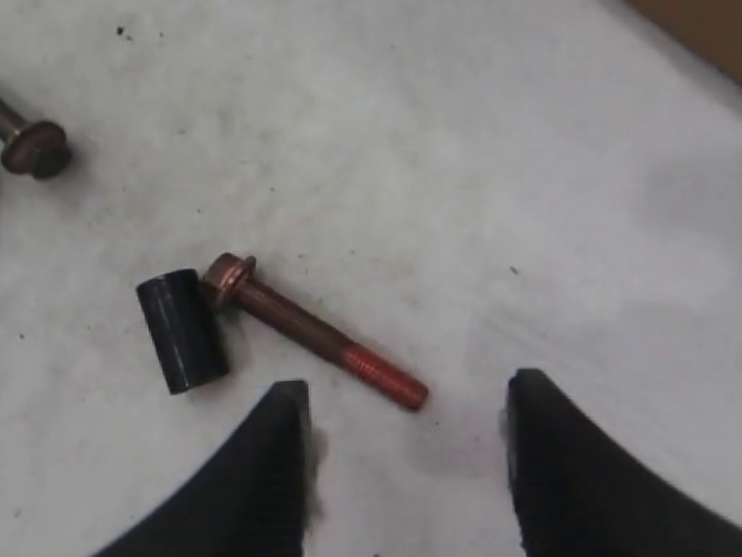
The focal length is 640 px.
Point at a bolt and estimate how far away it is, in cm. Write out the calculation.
Position in the image: (227, 281)
Endpoints: (209, 269), (401, 370)
Size in pixels = sqrt((401 - 209)^2 + (370 - 269)^2) = 217 px
Physical size ≈ 6.5 cm
Distance from the camera = focal length * physical size / size in pixels = 640 * 6.5 / 217 = 19.2 cm
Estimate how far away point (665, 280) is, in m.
0.202
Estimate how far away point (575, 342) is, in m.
0.201
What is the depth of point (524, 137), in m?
0.211
